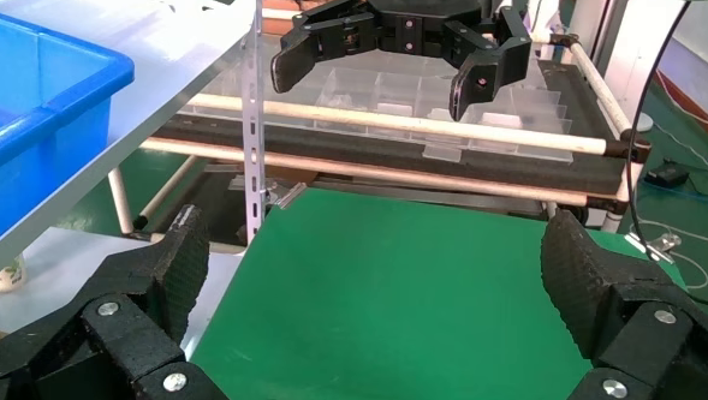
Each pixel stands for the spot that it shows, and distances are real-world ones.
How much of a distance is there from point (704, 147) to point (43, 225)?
3175 millimetres

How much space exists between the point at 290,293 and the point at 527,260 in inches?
12.71

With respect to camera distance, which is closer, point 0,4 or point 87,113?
point 87,113

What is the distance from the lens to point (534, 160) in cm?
98.9

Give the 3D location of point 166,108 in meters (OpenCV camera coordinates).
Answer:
(-0.159, -0.078, 0.441)

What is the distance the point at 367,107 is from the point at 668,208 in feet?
5.967

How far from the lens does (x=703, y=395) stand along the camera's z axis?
103 mm

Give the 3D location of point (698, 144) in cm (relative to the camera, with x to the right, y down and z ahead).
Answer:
(181.6, -29.2, 274.8)

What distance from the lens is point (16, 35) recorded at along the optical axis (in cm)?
35.1

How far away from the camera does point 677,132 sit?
2.856m

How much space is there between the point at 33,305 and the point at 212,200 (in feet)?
3.010

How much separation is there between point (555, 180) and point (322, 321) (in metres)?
0.568

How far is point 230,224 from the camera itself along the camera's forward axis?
5.169 ft

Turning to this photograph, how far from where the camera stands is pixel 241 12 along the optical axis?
0.582 m

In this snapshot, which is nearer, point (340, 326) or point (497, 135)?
point (340, 326)

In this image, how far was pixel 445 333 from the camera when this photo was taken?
1.952 ft

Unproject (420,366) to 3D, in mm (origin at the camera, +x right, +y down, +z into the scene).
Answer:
(70, 177, 556)

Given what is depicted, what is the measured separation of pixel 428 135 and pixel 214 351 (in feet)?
2.036

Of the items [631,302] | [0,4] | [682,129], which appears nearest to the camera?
[631,302]

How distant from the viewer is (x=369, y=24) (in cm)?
32.1

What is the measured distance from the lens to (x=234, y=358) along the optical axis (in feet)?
1.802

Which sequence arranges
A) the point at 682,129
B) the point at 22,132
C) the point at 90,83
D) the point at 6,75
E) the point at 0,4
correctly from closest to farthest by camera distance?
the point at 22,132 → the point at 90,83 → the point at 6,75 → the point at 0,4 → the point at 682,129

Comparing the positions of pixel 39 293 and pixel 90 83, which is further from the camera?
pixel 39 293
